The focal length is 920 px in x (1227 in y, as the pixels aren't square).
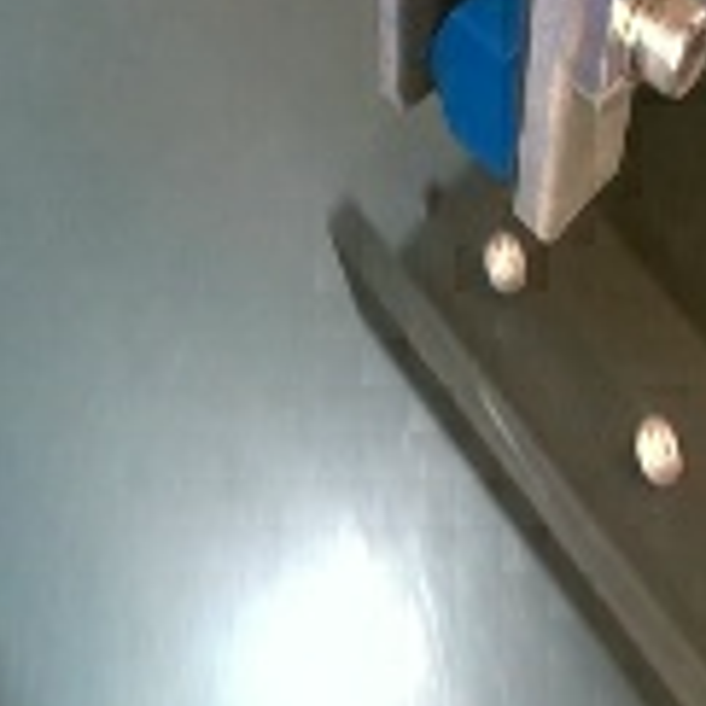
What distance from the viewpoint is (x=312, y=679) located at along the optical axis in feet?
0.73

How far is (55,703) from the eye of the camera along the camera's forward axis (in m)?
0.23

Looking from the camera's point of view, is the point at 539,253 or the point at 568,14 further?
the point at 539,253

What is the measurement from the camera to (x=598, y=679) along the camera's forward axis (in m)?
0.21

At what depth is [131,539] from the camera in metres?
0.24

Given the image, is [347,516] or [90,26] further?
[90,26]

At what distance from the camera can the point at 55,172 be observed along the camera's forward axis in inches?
10.30

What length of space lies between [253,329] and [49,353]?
5.5 cm

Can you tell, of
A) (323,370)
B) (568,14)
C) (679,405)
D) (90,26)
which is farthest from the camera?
(90,26)

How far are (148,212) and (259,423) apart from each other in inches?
2.19

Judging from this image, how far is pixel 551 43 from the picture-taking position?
4.79 inches

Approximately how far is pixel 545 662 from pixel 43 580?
0.410ft

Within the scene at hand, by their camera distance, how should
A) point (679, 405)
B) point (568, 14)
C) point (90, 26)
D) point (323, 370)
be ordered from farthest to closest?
point (90, 26)
point (323, 370)
point (679, 405)
point (568, 14)

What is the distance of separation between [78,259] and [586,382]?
13.8cm

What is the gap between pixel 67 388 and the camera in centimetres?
24.8

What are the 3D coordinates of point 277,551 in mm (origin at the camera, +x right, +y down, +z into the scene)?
(-18, 37, 231)

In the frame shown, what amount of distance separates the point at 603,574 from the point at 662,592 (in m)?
0.04

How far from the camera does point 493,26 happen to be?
0.14 m

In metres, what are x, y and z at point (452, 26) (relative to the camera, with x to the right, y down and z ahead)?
(0.016, -0.040, 0.148)

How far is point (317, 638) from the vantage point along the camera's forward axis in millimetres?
225

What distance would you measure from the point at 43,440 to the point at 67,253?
0.127ft

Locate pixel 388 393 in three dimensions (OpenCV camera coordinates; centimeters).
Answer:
(0.9, 0.8, 23.5)
